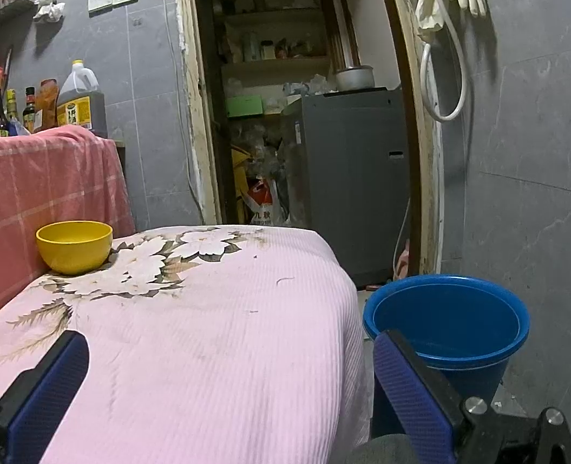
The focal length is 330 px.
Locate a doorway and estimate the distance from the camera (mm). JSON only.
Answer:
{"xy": [287, 86], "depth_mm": 2172}

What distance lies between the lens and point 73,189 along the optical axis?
1.877ft

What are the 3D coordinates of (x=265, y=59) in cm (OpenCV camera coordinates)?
(-9.5, -115.9, 202.6)

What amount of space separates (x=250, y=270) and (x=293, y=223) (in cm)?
137.1

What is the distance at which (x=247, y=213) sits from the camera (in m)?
1.921

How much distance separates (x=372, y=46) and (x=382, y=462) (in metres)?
1.903

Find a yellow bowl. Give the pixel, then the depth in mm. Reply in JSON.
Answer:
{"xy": [74, 246], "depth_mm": 433}

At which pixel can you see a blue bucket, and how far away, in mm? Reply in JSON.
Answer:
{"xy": [447, 327], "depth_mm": 565}

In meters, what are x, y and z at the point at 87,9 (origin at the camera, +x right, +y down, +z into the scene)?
(-0.594, -0.737, 0.754)

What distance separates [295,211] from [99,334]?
1456 mm

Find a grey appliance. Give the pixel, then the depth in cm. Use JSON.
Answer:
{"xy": [347, 178], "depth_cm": 134.4}

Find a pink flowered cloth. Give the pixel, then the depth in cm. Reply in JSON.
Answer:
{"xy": [190, 373], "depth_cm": 24.1}

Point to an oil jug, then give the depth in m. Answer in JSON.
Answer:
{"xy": [79, 105], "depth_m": 0.695}

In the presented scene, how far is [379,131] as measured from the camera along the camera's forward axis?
4.338 feet

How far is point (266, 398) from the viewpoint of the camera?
22.3 cm

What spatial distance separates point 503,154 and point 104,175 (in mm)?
1051

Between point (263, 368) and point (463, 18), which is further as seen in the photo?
point (463, 18)

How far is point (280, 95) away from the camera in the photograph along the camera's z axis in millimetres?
2181

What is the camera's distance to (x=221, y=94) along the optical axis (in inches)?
68.65

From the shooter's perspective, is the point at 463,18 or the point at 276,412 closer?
the point at 276,412

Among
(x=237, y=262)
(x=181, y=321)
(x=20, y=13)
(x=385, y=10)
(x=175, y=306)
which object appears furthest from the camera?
(x=385, y=10)

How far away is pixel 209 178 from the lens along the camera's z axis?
945mm

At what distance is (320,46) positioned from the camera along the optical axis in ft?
6.693
